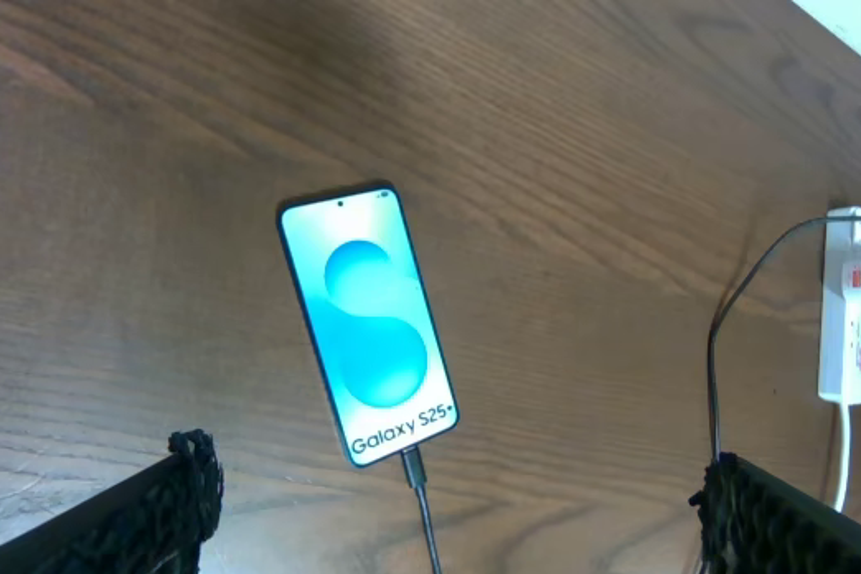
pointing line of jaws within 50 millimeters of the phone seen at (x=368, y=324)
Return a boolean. False
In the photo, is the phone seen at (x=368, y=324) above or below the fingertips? Above
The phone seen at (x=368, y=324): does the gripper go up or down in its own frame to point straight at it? Down
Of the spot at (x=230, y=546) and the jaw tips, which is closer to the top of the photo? The jaw tips
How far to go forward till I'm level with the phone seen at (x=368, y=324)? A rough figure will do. Approx. 205 millimeters
